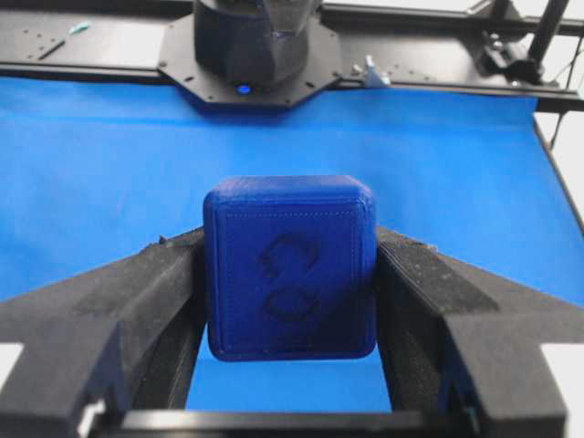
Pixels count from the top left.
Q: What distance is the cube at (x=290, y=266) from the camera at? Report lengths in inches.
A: 4.7 inches
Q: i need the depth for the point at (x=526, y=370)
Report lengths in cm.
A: 8.5 centimeters
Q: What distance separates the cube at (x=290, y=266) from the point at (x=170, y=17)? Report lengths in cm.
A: 67.7 centimeters
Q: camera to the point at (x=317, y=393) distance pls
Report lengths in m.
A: 0.415 meters
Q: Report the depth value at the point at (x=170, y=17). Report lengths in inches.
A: 28.7 inches
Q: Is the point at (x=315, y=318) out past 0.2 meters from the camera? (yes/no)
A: no
